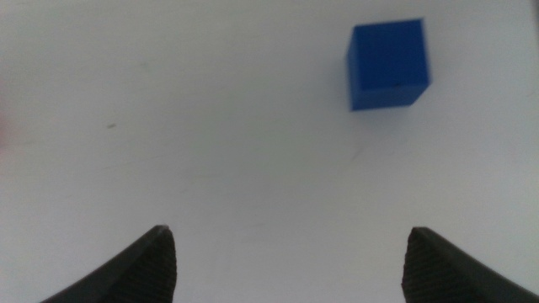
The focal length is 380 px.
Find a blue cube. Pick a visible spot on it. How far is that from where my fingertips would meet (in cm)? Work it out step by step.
Where the fingertips would meet: at (290, 252), depth ≈ 11.9 cm
Blue cube: at (386, 57), depth ≈ 27.9 cm
Ahead = object depth - fingertip depth = 27.9 - 11.9 = 16.0 cm
Right of the fingertips ≈ 7.8 cm
Down from the fingertips ≈ -10.0 cm
Distance = sqrt(ahead^2 + right^2 + down^2) = sqrt(16.0^2 + 7.8^2 + (-10.0)^2) = 20.4 cm
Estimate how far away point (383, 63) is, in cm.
27.8
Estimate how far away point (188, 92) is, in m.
0.347
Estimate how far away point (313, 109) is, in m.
0.332
